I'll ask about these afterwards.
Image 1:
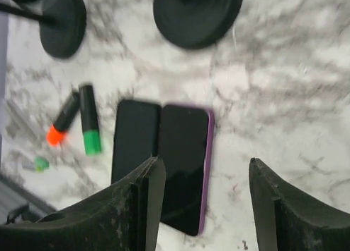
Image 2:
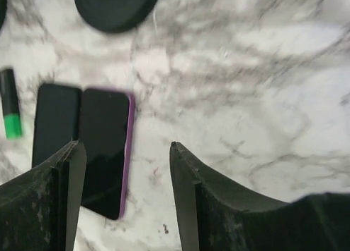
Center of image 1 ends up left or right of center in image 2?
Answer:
left
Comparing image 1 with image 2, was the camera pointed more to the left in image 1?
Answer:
yes
